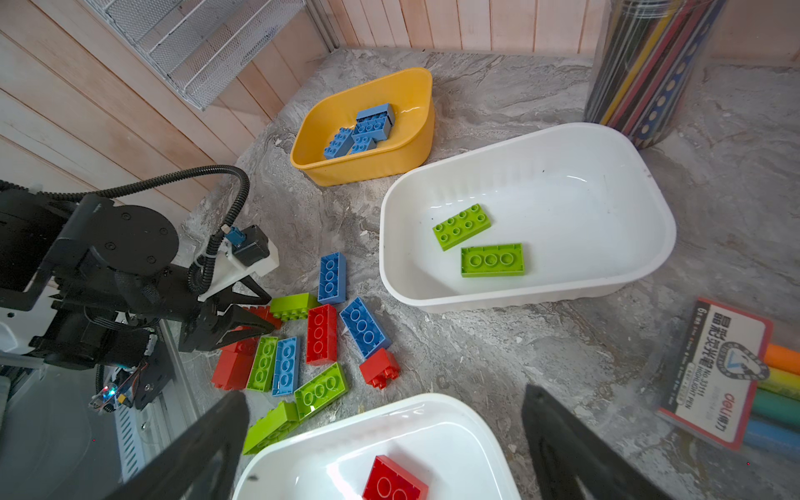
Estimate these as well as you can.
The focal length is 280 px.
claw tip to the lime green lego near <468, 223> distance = 0.278 m.
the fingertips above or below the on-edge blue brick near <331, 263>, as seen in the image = Below.
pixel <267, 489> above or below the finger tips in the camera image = Below.
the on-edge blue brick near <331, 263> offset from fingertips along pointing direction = 0.279 m.
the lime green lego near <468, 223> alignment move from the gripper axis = 0.110 m right; 0.043 m down.
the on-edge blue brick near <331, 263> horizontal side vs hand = Left.
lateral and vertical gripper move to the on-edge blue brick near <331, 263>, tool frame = 0.065 m left; 0.110 m down.
